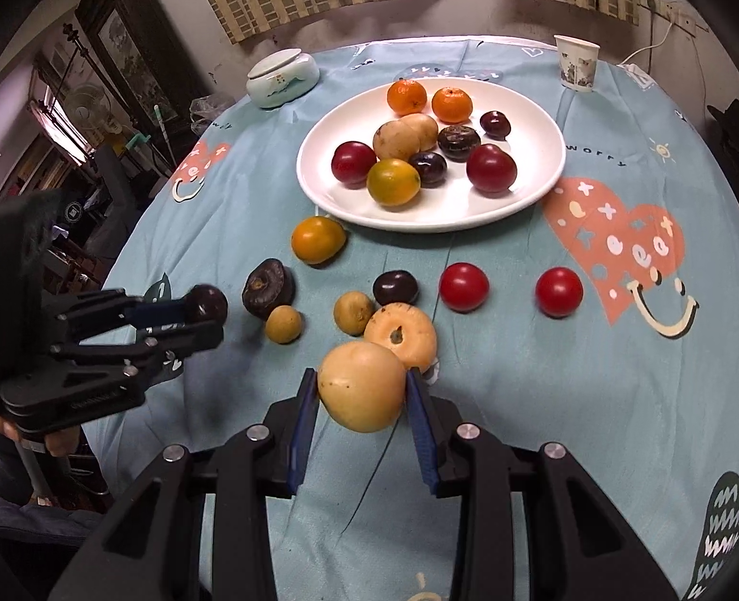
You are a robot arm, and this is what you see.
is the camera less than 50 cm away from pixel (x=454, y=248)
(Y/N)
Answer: Y.
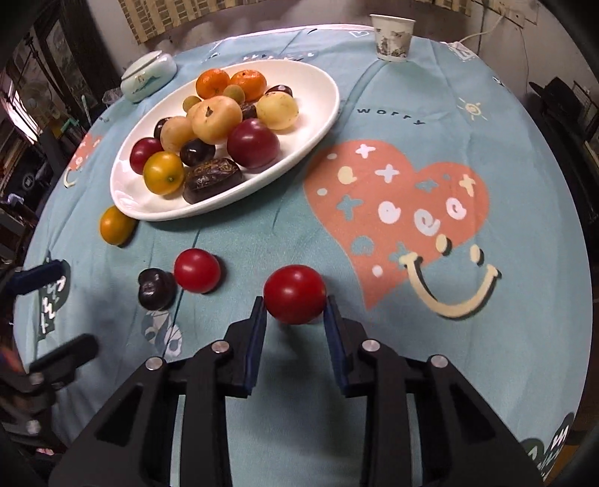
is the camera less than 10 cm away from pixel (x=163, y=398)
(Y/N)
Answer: Y.
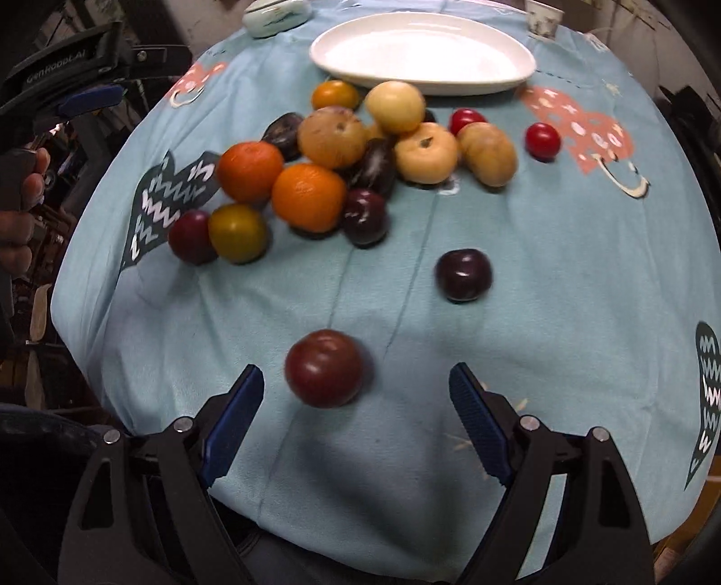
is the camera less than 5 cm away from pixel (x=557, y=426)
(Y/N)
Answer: N.
